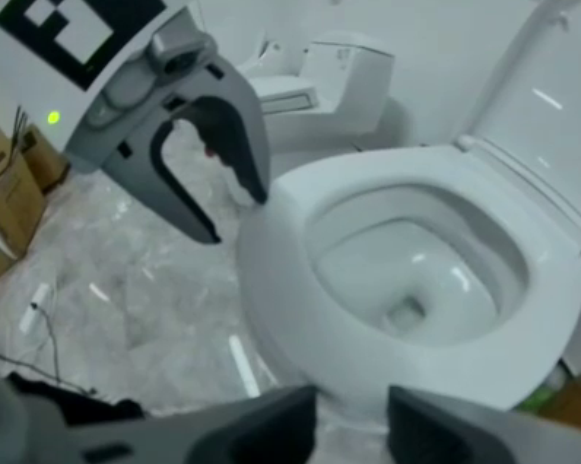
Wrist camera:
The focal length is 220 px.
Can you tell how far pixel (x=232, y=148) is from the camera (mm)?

About 179 mm.

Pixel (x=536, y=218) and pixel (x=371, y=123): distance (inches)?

About 27.3 in.

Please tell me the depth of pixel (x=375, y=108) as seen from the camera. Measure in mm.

About 753 mm.

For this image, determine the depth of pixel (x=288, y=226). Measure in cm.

About 16.8 cm.

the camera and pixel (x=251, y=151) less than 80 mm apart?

No.

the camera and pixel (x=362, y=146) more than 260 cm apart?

No.

